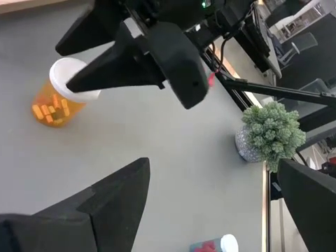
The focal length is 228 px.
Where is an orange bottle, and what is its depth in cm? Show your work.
Pixel: (56, 105)
Endpoints: (49, 76), (77, 112)
Span in pixels = sqrt((77 - 49)**2 + (112 - 76)**2) = 46 px
Actual span ~ 4.0 cm
Distance from the camera = focal length * actual span / span in pixels = 228 * 4.0 / 46 = 19.8 cm
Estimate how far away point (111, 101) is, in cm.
31.0
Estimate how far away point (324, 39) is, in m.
3.682
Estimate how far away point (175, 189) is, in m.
0.328
